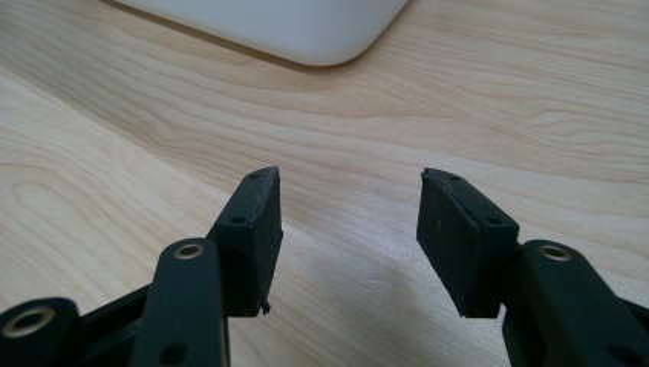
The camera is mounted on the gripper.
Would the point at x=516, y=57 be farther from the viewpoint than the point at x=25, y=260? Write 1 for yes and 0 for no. 1
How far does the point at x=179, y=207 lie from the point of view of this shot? about 14.5cm
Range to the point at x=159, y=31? about 21.9cm
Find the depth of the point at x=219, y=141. about 16.3cm
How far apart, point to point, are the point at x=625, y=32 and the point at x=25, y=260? about 32.0cm
